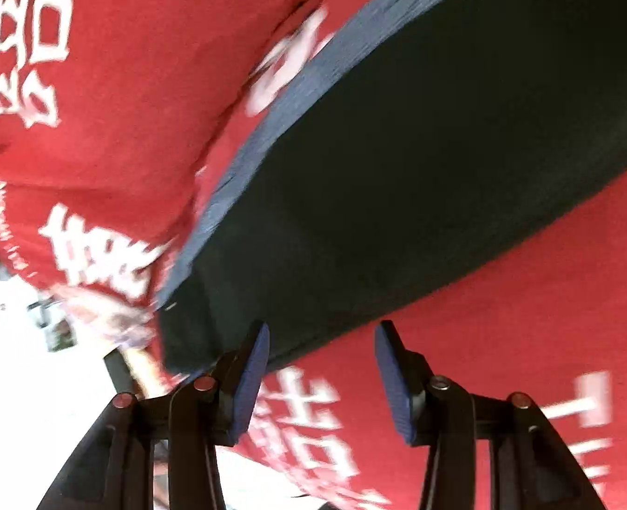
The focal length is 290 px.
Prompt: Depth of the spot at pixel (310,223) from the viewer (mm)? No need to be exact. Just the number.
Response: 190

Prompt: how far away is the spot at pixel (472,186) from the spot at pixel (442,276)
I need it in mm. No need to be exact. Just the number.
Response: 45

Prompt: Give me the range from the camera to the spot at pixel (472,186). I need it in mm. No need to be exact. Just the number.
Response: 112

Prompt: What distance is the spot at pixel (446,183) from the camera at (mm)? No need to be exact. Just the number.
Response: 122

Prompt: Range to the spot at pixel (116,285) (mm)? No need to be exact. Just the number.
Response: 635

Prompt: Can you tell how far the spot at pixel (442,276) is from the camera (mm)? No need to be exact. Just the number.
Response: 126

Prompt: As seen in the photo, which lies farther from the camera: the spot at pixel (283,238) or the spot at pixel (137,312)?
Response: spot at pixel (137,312)

